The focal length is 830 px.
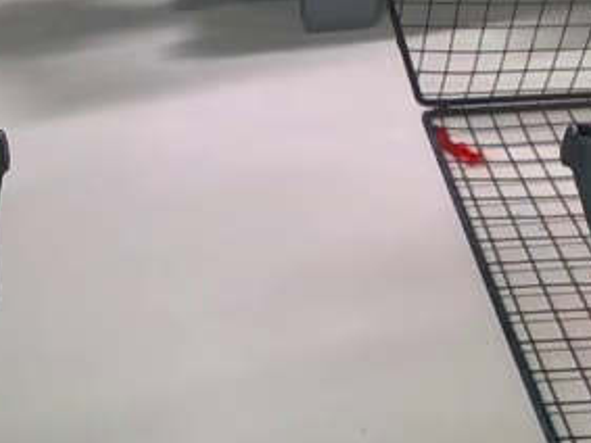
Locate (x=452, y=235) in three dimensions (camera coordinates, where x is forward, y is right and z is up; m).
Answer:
(0.341, 0.062, -0.004)

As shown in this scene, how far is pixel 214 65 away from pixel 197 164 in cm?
8.4

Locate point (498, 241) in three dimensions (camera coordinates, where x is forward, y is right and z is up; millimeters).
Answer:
(339, 79, -7)

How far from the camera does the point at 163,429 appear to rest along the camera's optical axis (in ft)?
0.89

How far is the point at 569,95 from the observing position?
1.342 ft

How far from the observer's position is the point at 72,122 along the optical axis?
39.3cm

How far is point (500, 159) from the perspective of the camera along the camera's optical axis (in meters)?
0.38

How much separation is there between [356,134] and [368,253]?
3.03 inches

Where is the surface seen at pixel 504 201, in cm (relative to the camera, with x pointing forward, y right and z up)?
(35.6, 8.7, 0.9)

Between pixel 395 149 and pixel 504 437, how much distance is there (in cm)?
14.6

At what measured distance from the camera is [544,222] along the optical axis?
0.35 metres

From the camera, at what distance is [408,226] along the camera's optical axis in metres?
0.34

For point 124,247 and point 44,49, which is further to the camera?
point 44,49

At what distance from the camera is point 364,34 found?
458mm

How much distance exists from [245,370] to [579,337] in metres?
0.12

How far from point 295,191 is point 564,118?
0.457 ft

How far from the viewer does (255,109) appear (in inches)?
15.84

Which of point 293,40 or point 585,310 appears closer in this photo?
point 585,310

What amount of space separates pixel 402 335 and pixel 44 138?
0.19 m

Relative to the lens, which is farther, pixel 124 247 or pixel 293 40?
pixel 293 40

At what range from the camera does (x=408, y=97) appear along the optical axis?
0.41 m
